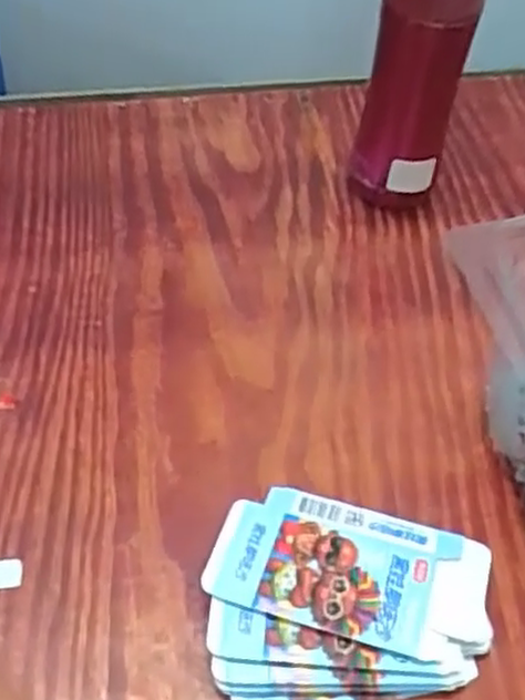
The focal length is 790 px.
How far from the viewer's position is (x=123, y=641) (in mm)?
408

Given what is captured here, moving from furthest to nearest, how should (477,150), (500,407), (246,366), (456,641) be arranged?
(477,150), (246,366), (500,407), (456,641)

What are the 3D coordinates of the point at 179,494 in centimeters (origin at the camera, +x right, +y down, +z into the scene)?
(-5.0, 8.8, 47.2)

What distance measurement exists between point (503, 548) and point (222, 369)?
0.701 feet

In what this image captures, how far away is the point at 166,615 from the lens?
419 mm

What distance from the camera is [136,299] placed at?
0.579 metres

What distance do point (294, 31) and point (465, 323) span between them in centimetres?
53.5

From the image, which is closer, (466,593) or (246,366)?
(466,593)

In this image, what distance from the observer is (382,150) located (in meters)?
0.606

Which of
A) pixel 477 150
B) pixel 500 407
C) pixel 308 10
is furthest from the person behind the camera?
pixel 308 10

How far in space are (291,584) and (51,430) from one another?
18.7cm

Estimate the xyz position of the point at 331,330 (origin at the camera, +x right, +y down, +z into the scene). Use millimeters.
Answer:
(50, -13, 569)

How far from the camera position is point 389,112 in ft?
1.904

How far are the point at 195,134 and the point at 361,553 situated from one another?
421 millimetres

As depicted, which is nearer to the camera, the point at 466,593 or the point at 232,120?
the point at 466,593

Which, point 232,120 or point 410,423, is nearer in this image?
point 410,423

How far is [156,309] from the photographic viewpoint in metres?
0.573

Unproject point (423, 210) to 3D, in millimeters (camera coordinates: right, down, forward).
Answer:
(128, -108, 644)

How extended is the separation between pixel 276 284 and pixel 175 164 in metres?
0.161

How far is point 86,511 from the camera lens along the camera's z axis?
1.515 feet

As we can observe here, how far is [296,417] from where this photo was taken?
50.8cm

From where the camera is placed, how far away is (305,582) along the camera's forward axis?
41.6 cm

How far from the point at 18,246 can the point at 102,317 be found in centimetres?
10.1
